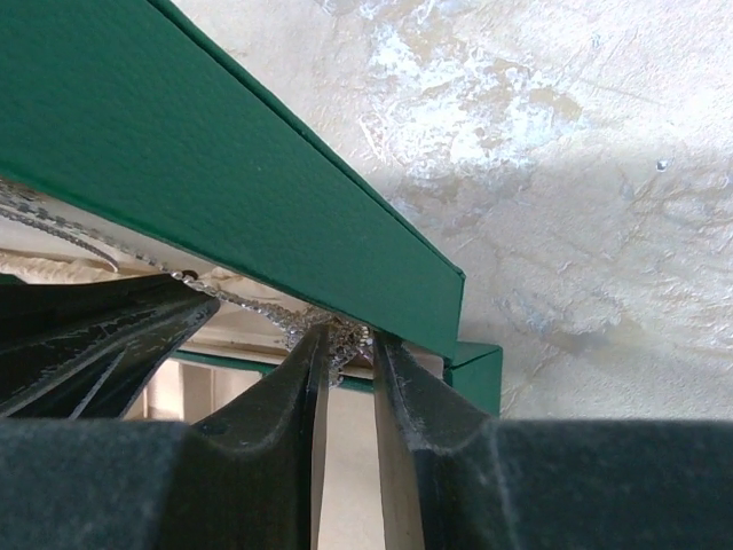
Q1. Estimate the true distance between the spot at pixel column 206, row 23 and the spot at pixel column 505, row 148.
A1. 7.9 in

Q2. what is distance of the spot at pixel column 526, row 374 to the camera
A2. 7.8 in

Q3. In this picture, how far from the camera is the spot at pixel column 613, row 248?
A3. 7.3 in

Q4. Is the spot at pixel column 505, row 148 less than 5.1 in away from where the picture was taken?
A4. nope

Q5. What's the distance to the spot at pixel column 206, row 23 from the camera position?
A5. 11.6 in

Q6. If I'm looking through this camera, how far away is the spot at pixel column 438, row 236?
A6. 8.6 in

